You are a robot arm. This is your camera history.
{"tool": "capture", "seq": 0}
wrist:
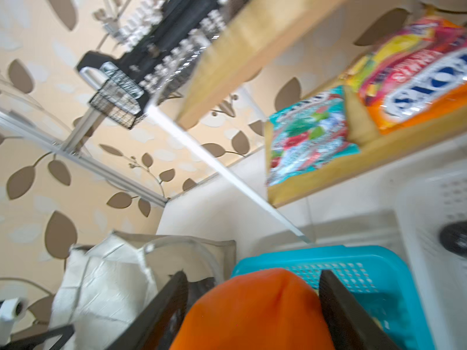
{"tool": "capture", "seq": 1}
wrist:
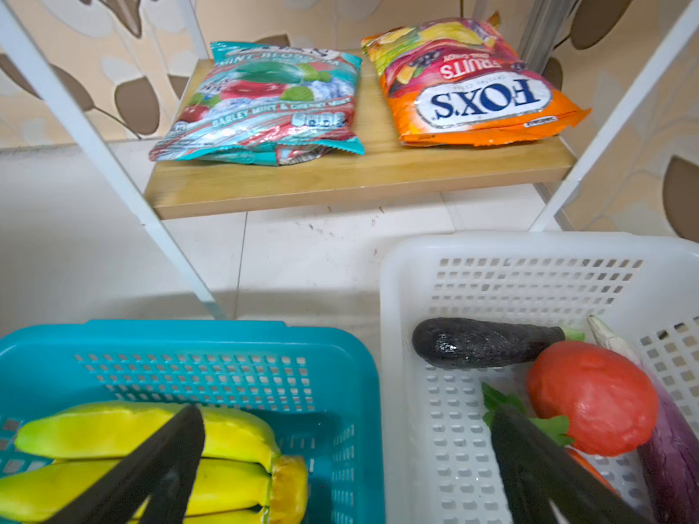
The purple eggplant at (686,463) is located 26.4 cm from the end effector's fingertips.
